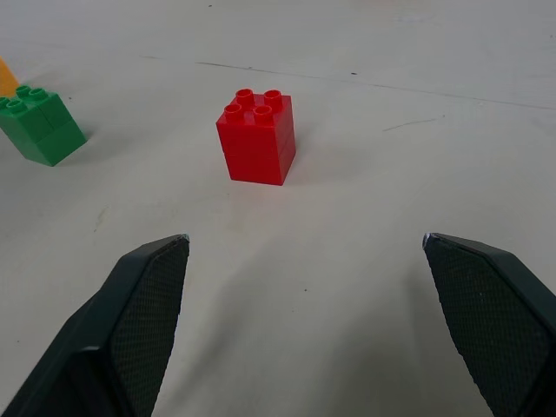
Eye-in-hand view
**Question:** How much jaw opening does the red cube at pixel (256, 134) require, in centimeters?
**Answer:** I'd put it at 3.9 cm.

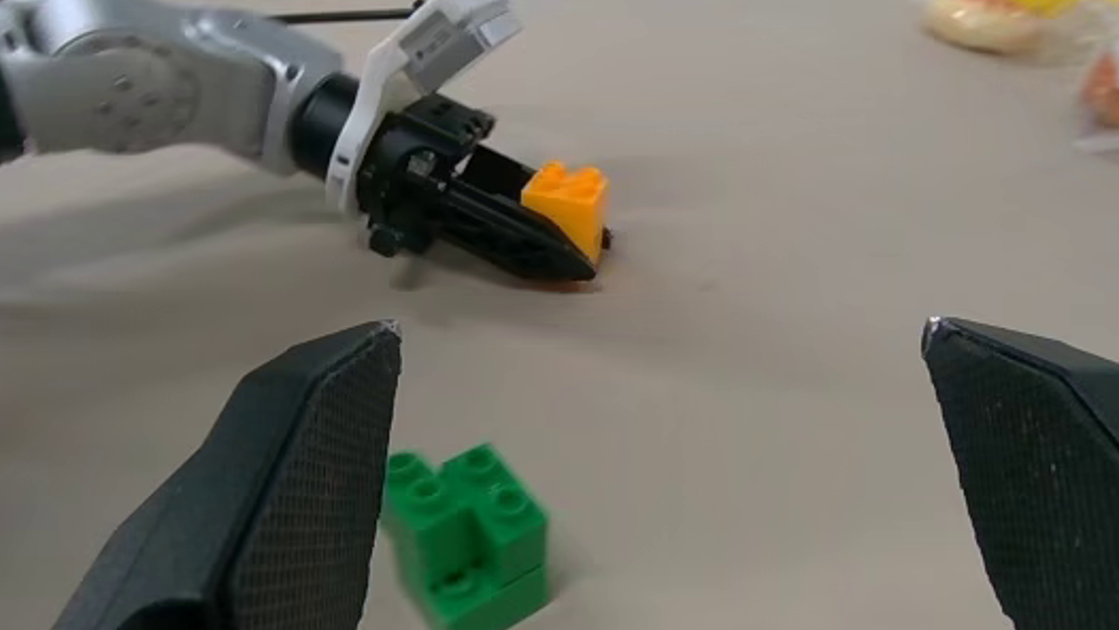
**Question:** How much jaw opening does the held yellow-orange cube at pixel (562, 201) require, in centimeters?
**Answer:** I'd put it at 3.6 cm.

